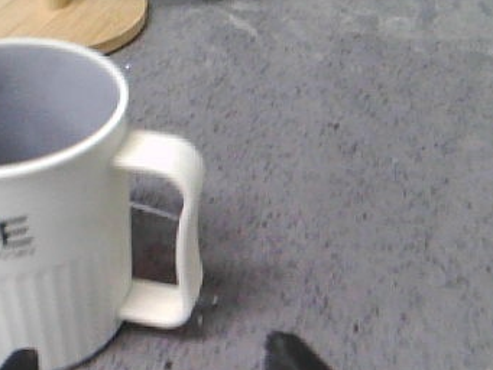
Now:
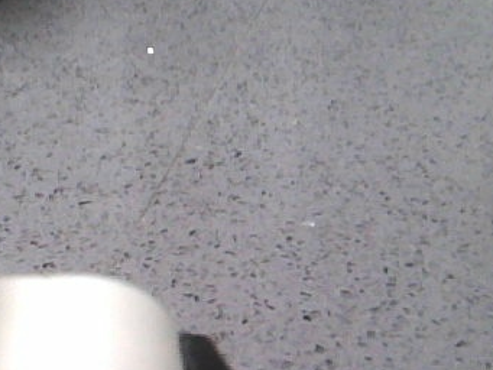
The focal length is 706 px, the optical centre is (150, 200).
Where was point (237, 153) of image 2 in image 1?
out of view
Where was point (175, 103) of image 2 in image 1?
out of view
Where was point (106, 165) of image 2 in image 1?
out of view
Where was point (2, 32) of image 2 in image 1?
out of view
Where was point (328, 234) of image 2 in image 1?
out of view
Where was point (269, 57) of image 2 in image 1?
out of view
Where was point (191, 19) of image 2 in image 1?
out of view
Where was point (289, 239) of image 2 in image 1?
out of view
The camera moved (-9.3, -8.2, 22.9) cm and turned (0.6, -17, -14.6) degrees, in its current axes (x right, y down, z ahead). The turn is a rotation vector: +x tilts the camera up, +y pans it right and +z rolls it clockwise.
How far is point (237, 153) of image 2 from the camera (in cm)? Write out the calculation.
Match in image 1: out of view, so can't triangulate
Estimated depth ≈ 25.3 cm
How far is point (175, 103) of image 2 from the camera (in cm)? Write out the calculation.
Match in image 1: out of view, so can't triangulate
Estimated depth ≈ 28.1 cm
